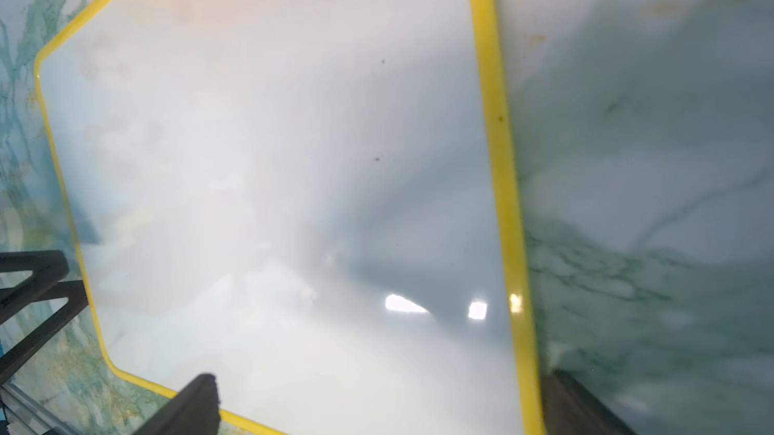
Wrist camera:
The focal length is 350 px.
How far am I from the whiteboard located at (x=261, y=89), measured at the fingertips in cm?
10.5 centimeters.
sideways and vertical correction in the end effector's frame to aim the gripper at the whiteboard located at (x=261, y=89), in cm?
Left 4.2 centimeters, up 6.3 centimeters.
